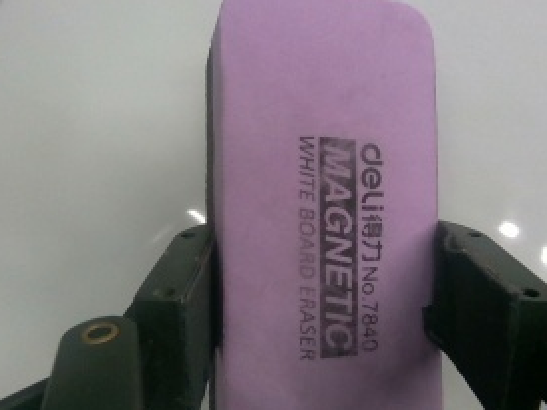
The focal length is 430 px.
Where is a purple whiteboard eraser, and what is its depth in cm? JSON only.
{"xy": [327, 381], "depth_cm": 9.1}
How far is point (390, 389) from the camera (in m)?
0.094
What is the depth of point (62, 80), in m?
0.194
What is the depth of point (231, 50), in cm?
8.7
